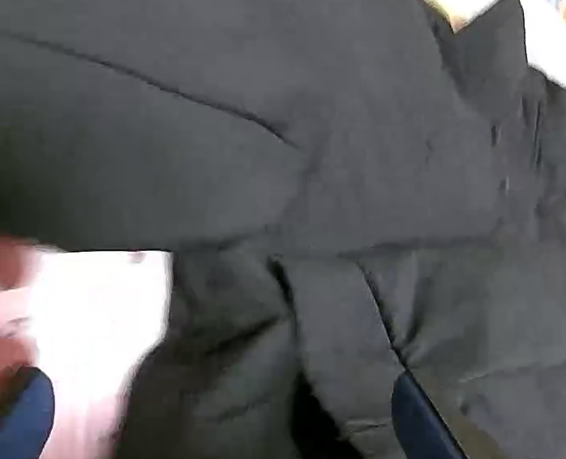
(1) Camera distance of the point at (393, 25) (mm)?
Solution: 267 millimetres, roughly.
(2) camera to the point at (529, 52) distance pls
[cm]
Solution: 69.3 centimetres.
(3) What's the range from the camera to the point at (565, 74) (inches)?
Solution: About 28.1 inches from the camera.
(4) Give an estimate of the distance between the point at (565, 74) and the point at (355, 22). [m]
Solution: Roughly 0.672 metres.
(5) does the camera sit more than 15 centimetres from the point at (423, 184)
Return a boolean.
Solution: True
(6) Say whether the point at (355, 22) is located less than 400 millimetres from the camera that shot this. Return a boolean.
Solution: True
